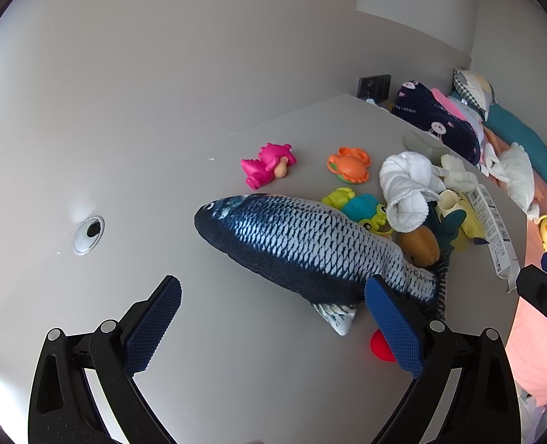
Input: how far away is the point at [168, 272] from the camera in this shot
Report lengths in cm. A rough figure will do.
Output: 21
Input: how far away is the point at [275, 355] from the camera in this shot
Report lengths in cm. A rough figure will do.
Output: 16
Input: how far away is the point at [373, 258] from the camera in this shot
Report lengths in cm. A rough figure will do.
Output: 16
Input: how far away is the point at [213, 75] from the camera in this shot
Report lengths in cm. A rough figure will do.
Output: 26
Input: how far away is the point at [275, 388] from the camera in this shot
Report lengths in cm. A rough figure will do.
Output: 14
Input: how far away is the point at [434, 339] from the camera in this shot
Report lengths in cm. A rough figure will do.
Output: 6
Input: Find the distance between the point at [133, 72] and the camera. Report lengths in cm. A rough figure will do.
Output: 19
